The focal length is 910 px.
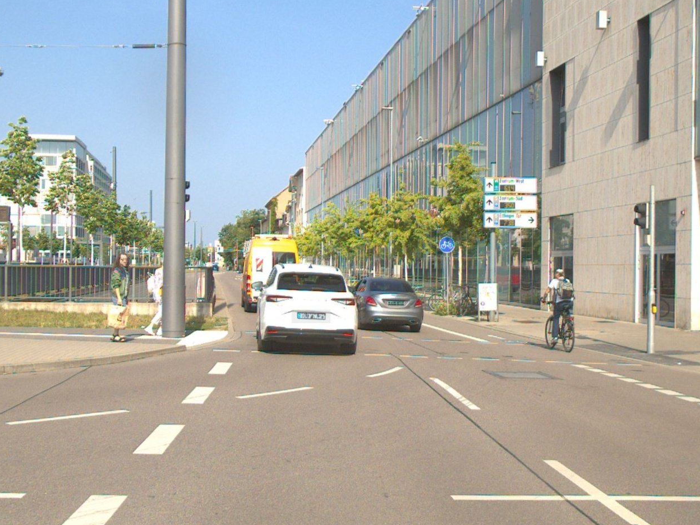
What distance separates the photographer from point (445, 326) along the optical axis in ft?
95.4

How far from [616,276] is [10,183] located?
21.6m

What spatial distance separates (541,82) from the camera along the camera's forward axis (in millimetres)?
36836

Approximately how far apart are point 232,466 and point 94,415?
9.39 feet

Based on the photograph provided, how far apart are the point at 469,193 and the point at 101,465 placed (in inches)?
1176

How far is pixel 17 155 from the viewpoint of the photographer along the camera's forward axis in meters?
33.6

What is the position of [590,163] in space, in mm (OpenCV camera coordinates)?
(8469, -3323, 32045)

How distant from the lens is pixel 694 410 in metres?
11.3

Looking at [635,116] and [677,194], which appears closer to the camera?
[677,194]

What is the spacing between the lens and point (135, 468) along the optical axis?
717 cm

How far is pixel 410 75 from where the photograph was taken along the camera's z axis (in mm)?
62739

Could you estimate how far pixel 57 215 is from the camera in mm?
43522

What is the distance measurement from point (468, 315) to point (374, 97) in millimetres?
43734

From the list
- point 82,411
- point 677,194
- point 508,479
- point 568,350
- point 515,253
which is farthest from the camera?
point 515,253

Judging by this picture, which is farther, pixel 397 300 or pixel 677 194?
pixel 677 194

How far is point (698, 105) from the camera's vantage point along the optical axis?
83.0 feet

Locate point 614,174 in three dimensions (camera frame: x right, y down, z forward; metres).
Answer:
(8.78, -2.78, 30.32)

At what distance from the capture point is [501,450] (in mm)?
8209

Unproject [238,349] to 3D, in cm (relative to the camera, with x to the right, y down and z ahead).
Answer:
(-214, 160, 1734)

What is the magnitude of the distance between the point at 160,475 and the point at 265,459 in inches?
39.0

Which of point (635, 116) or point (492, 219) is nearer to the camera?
point (635, 116)

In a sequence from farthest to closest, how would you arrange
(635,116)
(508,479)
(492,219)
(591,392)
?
(492,219), (635,116), (591,392), (508,479)

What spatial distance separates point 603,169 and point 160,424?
24.6 meters
